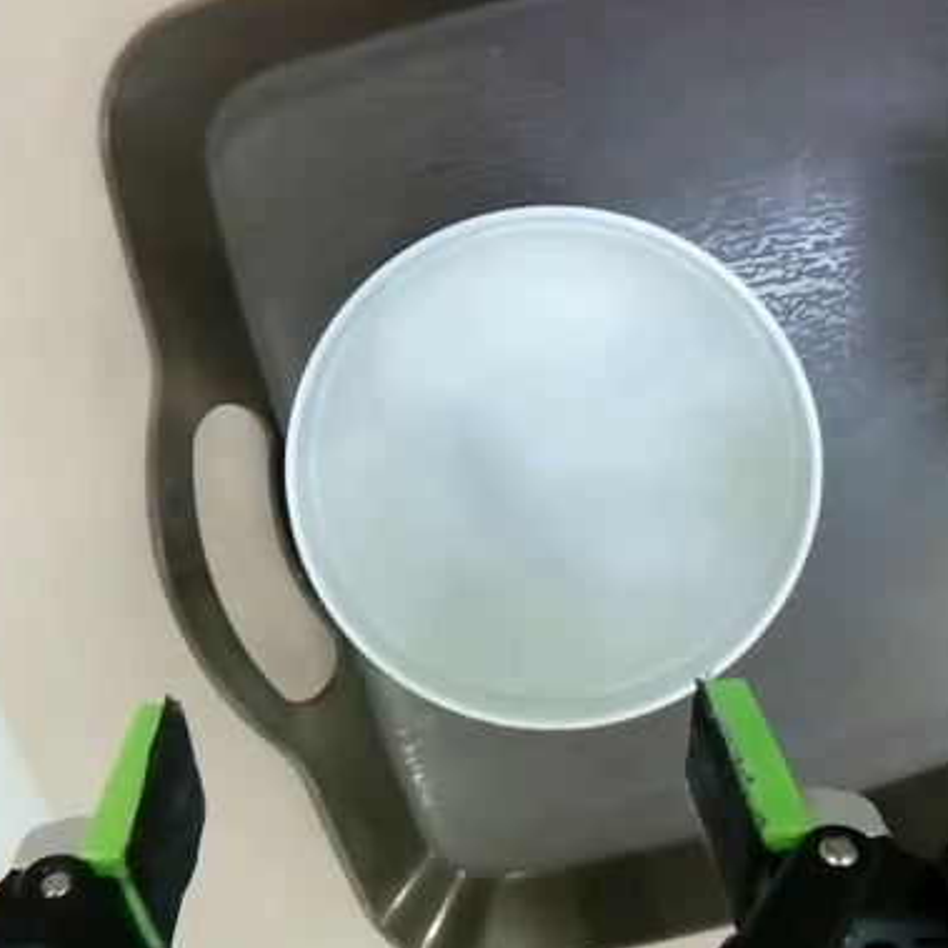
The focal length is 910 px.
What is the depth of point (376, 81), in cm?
22.3
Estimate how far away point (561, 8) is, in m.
0.217
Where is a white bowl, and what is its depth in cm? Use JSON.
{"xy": [551, 466], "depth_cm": 22.2}
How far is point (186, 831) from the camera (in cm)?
12.2
